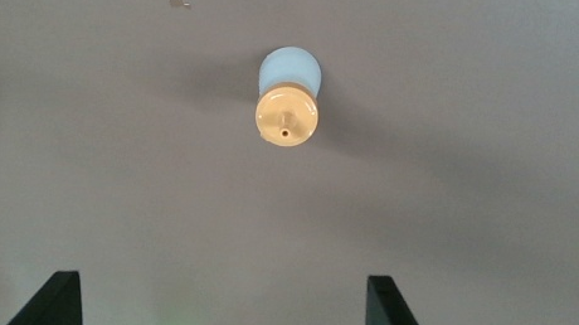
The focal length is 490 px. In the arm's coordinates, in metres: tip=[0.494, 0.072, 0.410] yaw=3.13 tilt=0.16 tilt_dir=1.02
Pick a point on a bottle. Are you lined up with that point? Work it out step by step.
Bottle: at (290, 98)
Going straight down, the gripper lands at: (269, 101)
Gap right in the picture: about 0.018 m
Gap up in the picture: about 0.002 m
Picture right, in the arm's axes = (cos(yaw), sin(yaw)) = (cos(3.13), sin(3.13)) = (-1.000, 0.012)
Picture up, in the arm's axes = (-sin(yaw), cos(yaw)) = (-0.012, -1.000)
Move = gap right * picture right + gap up * picture up = 0.018 * (-1.000, 0.012) + 0.002 * (-0.012, -1.000) = (-0.018, -0.002) m
Target = tip + move = (0.494, 0.072) + (-0.018, -0.002) = (0.476, 0.070) m
Distance to move = sqrt((-0.018)^2 + (-0.002)^2) = 0.018 m
Lined up (within 0.02 m)? 0.018 < 0.02, so yes
